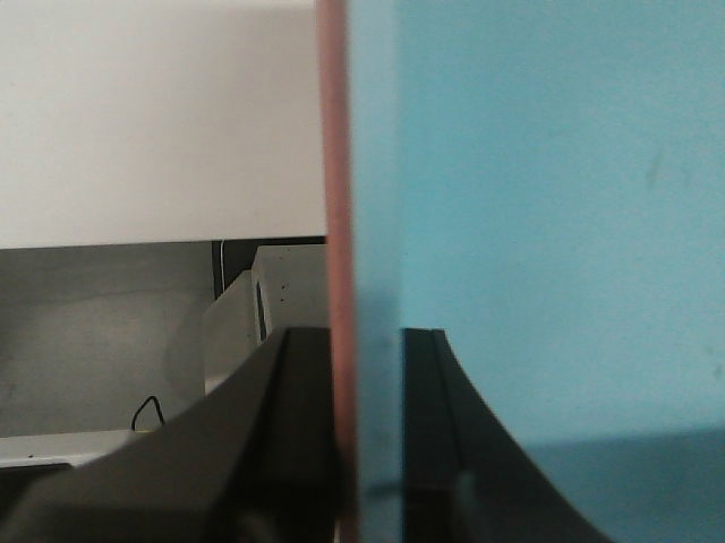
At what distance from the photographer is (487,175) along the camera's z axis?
16.3cm

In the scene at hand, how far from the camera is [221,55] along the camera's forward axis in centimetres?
27.6

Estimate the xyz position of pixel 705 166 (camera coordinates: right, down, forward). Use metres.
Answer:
(0.109, -0.025, 0.173)

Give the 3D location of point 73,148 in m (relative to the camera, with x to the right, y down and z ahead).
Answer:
(-0.135, -0.048, 0.273)

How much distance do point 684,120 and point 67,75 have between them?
0.26 m

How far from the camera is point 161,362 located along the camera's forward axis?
111.9 cm

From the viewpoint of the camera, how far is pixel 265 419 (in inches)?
3.22

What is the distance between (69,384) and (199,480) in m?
1.19

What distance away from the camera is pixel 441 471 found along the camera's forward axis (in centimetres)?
7.1

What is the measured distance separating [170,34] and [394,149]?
0.537ft

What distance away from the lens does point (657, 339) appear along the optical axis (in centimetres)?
18.3

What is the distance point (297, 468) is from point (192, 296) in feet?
3.51

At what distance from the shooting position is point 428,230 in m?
0.17

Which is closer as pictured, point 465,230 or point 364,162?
point 364,162

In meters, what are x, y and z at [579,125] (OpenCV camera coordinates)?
(0.066, -0.035, 0.163)

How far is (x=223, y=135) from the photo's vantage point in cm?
28.7

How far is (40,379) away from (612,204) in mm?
1182

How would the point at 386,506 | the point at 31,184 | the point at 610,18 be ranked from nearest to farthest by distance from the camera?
the point at 386,506, the point at 610,18, the point at 31,184

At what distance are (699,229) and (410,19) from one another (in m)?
0.11

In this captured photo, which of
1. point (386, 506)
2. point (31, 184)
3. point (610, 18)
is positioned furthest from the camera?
point (31, 184)

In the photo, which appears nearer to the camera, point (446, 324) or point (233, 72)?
point (446, 324)

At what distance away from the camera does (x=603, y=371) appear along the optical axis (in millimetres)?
182

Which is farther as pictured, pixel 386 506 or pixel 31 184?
pixel 31 184
